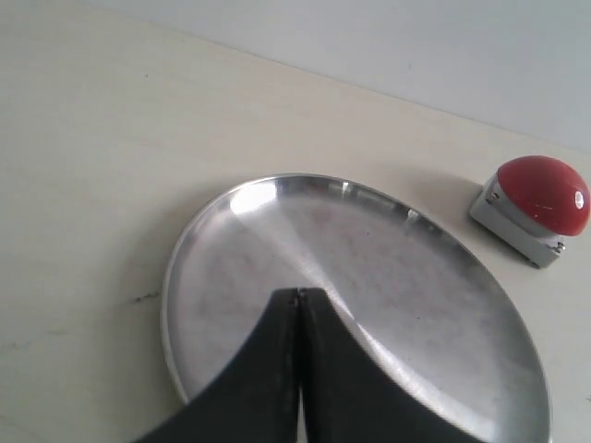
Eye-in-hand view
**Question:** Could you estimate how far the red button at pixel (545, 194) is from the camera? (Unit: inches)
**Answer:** 15.3in

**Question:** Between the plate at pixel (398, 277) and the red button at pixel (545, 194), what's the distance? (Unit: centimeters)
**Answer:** 15.2cm

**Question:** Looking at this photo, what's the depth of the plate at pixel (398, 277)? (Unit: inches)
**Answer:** 13.8in

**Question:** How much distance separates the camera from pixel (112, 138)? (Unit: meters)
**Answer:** 0.358m

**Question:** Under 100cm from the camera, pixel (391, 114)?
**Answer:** Yes

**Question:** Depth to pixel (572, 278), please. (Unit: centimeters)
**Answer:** 43.2cm

